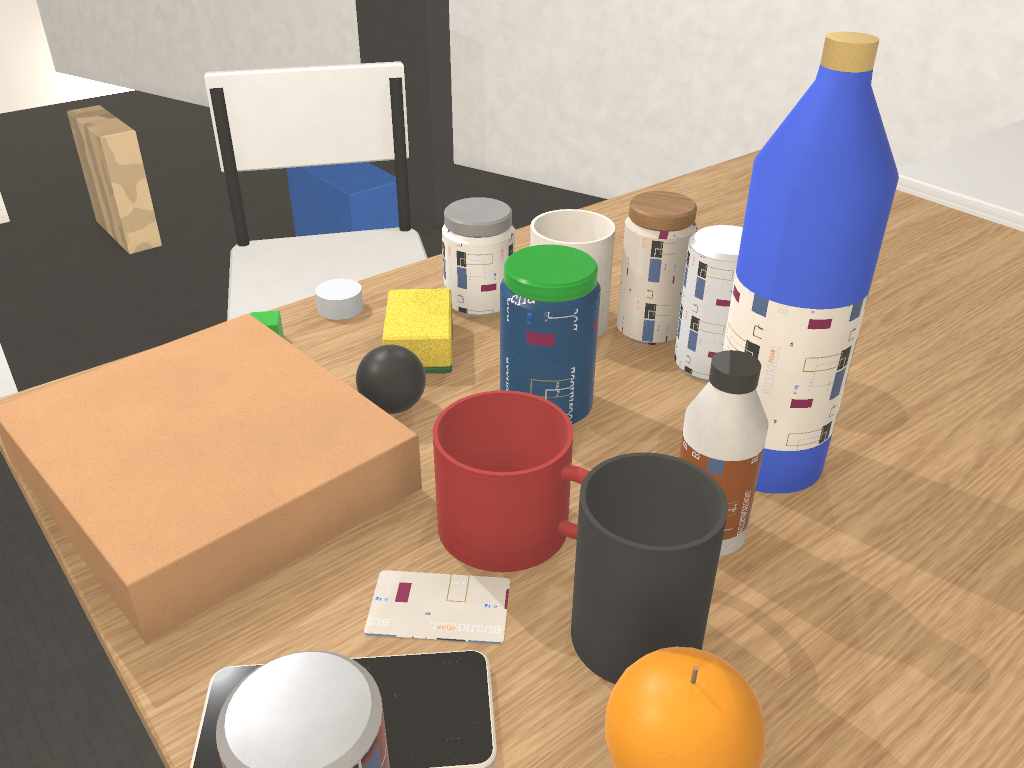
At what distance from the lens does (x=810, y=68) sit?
9.480 ft

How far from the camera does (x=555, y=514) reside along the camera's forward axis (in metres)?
0.58

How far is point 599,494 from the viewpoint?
51.8cm

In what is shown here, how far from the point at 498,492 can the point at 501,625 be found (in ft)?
0.27

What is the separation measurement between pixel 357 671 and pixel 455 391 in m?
0.41

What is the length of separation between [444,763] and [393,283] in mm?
560

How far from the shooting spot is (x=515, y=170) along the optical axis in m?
3.69

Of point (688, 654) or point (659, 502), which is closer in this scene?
point (688, 654)

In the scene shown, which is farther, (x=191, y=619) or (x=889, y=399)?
(x=889, y=399)

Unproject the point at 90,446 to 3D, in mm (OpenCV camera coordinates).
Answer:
(-291, 43, 615)

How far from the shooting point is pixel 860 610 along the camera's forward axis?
0.56 m

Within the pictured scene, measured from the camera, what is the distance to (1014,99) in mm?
2632

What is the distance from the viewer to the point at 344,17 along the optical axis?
12.373ft

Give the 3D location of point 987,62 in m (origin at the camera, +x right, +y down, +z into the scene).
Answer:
(1.399, -0.946, 2.623)

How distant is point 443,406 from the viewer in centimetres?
74.5

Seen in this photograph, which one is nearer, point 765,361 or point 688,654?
point 688,654

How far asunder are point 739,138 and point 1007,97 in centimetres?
82.7
